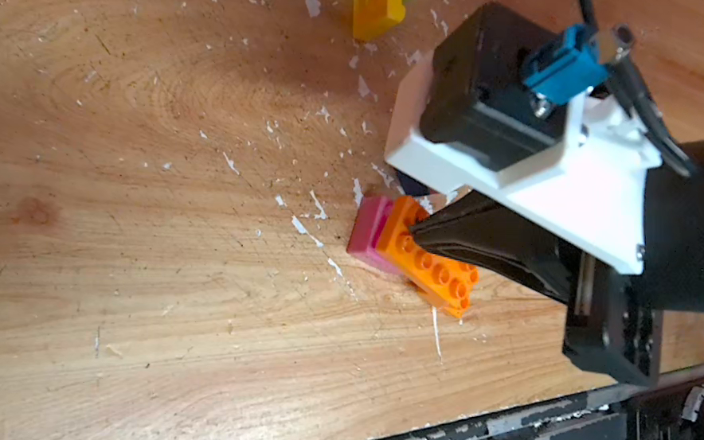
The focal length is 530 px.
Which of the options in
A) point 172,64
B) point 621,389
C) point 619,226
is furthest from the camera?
point 621,389

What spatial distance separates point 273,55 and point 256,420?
0.174m

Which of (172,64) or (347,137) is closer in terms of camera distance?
(172,64)

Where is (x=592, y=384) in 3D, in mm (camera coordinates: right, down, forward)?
(179, 118, 422)

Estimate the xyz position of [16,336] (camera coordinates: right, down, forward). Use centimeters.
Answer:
(-13.4, 4.4, 19.9)

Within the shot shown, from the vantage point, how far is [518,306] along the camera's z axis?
1.239ft

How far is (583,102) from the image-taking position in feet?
0.525

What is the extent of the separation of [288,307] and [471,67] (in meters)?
0.161

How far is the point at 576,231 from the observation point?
0.591 ft

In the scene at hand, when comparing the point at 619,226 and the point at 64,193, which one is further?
the point at 64,193

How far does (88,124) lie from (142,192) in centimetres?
3.5

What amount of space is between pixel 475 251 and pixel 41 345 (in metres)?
0.188

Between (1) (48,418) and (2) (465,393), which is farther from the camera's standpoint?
(2) (465,393)

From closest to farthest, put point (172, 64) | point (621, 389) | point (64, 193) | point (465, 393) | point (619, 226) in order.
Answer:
point (619, 226)
point (64, 193)
point (172, 64)
point (465, 393)
point (621, 389)

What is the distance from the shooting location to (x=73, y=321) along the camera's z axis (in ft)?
0.695

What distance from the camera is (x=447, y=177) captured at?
0.177m

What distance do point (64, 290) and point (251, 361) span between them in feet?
0.303

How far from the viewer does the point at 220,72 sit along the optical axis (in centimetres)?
26.0

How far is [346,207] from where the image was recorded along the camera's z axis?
299 mm

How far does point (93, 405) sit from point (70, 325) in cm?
3.4

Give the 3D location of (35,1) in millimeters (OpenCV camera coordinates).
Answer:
(-132, -85, 213)

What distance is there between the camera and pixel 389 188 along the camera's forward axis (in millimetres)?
318

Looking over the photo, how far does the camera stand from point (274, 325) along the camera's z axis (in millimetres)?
268
